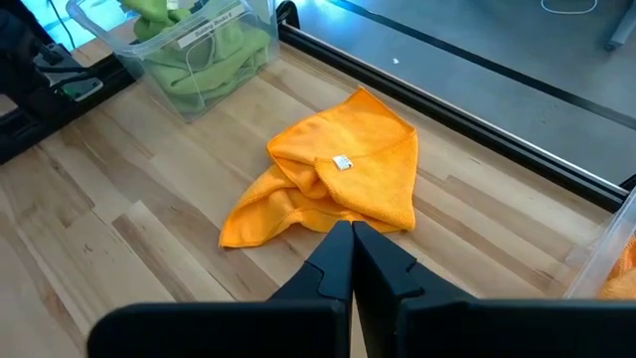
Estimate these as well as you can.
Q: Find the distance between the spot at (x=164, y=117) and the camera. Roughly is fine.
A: It's roughly 52 centimetres from the lens.
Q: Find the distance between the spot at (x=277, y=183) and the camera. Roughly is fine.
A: It's roughly 41 centimetres from the lens.
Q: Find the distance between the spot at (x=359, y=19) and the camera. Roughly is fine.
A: It's roughly 212 centimetres from the lens.
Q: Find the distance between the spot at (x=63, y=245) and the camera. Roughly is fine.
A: It's roughly 41 centimetres from the lens.
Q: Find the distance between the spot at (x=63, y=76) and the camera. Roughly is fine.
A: It's roughly 53 centimetres from the lens.
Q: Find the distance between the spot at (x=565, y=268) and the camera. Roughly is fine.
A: It's roughly 35 centimetres from the lens.
